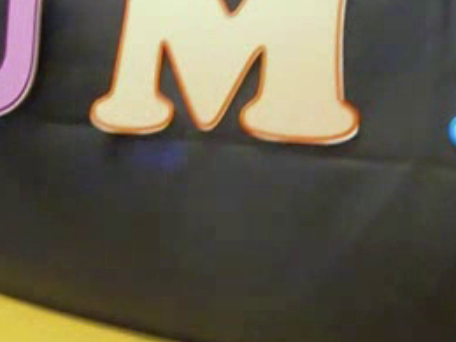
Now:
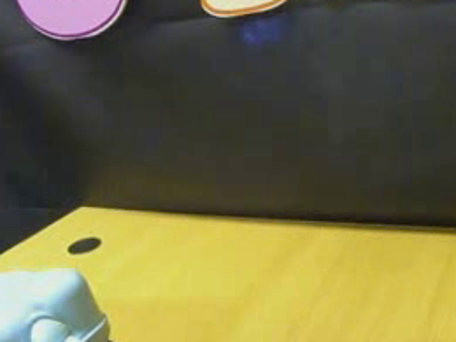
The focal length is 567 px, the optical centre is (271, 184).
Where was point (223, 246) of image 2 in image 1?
[52, 338]
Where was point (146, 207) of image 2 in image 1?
out of view
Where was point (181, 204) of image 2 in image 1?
[26, 292]
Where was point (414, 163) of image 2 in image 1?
[243, 296]
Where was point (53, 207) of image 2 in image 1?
out of view
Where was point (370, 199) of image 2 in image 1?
[197, 321]
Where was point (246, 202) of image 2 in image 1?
[84, 303]
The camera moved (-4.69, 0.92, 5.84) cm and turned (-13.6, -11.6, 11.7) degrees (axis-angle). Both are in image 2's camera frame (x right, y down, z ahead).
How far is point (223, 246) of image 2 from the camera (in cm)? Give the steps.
Same point in image 1: (52, 338)
Lens distortion: too large to triangulate
Estimated depth ≈ 71.4 cm
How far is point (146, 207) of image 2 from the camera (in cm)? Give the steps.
Same point in image 1: out of view, so can't triangulate
Estimated depth ≈ 85.1 cm
